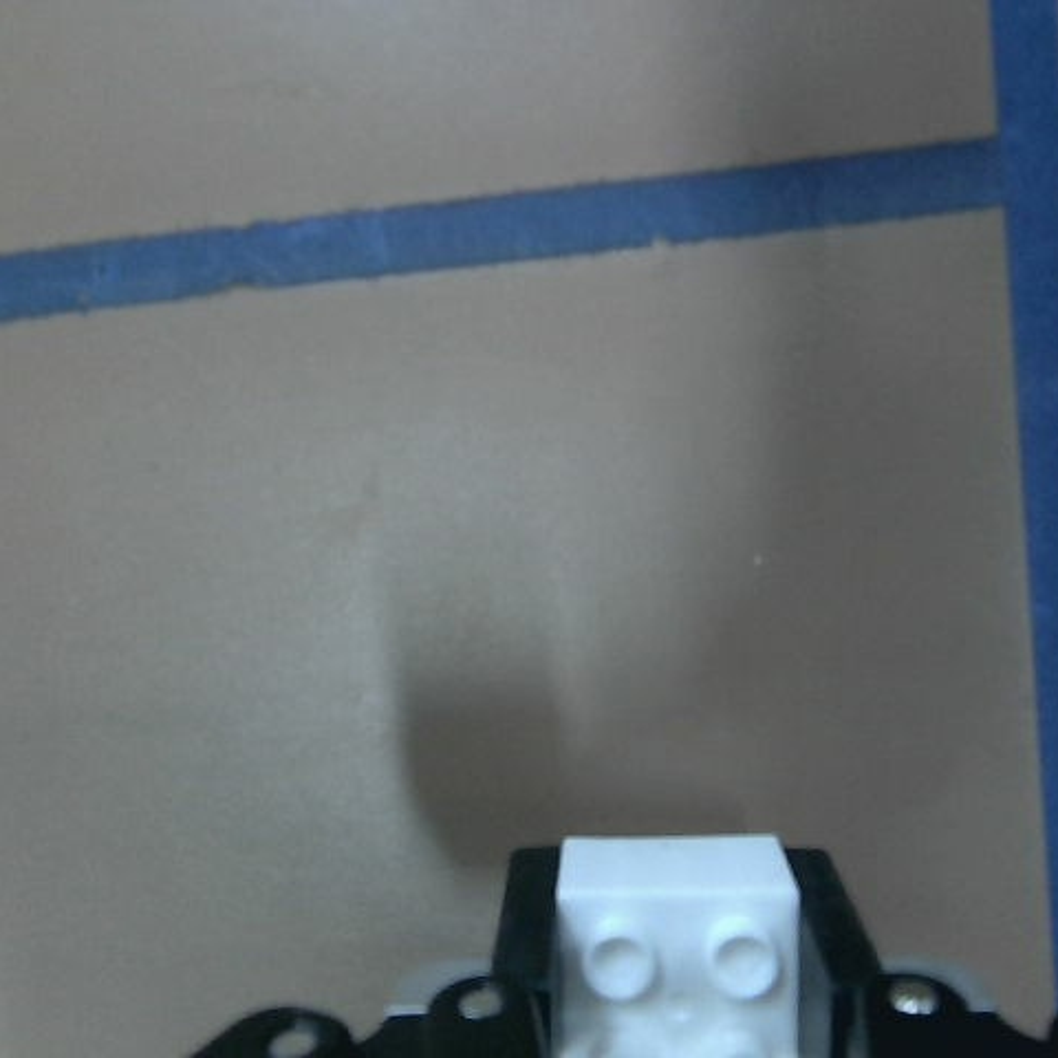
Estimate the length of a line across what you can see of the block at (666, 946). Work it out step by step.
True size ~ 3.1 cm
Endpoints: (558, 946), (796, 946)
Size in pixels = 796 - 558 = 238 px
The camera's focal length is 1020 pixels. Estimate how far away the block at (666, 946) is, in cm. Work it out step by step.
Distance from the camera = focal length * true size / size in pixels = 1020 * 3.1 / 238 = 13.3 cm
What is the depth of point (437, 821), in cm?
16.7
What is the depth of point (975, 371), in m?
0.157
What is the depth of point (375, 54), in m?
0.156
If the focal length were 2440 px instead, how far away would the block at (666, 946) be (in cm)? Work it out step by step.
Distance from the camera = focal length * true size / size in pixels = 2440 * 3.1 / 238 = 31.8 cm
